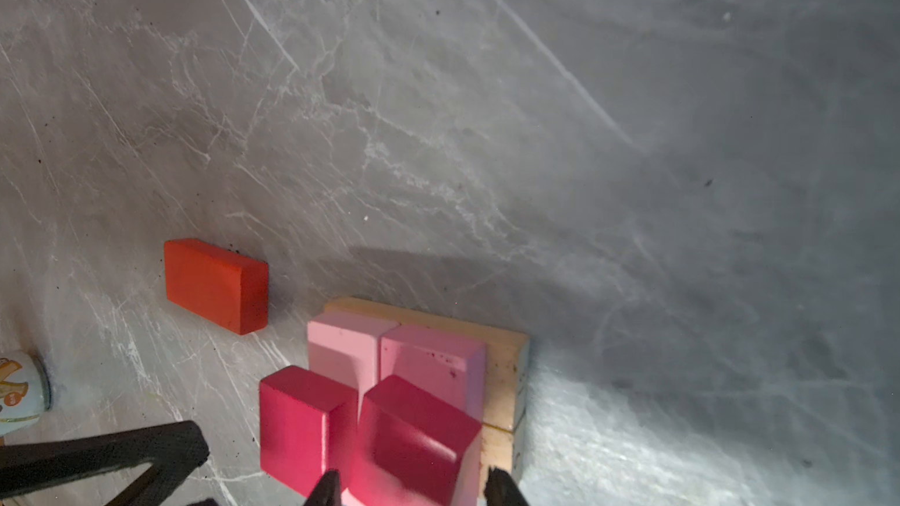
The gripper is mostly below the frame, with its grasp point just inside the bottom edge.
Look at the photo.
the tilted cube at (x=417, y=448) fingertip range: 1 centimeter
